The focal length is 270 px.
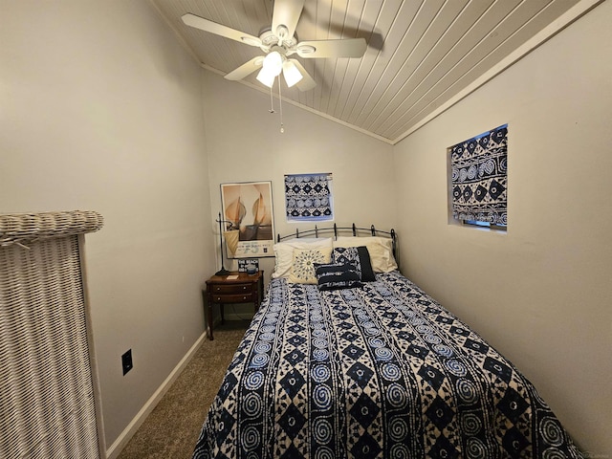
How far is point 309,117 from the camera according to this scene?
10.8ft

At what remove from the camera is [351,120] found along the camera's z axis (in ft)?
10.4

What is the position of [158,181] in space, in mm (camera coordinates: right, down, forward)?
(-1189, -389, 2160)

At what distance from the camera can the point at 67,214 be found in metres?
0.91

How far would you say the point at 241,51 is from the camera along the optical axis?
258 cm

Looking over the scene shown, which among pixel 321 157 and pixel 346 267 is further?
pixel 321 157

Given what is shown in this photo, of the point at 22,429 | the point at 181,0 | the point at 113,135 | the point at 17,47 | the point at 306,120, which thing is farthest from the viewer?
the point at 306,120

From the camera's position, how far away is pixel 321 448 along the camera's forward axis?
1.19 meters

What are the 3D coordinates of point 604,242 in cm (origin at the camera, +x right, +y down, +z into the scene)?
(119, 5, 107)

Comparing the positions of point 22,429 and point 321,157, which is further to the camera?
point 321,157

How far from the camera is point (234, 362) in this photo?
1426 millimetres

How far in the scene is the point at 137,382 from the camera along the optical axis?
1808 millimetres

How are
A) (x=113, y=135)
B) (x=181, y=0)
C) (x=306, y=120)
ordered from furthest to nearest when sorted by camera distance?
1. (x=306, y=120)
2. (x=181, y=0)
3. (x=113, y=135)

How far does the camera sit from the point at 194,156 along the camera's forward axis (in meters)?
2.89

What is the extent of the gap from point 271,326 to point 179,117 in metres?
2.14

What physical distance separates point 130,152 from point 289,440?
1955 mm

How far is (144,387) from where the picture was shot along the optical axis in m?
1.89

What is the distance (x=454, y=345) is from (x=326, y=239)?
188 cm

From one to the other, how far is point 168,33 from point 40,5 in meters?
1.38

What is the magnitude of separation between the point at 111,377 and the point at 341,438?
1.36 metres

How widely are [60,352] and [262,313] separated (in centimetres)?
127

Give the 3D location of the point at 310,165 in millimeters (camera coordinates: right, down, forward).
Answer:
(53, -790, 3332)

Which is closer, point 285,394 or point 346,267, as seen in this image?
point 285,394
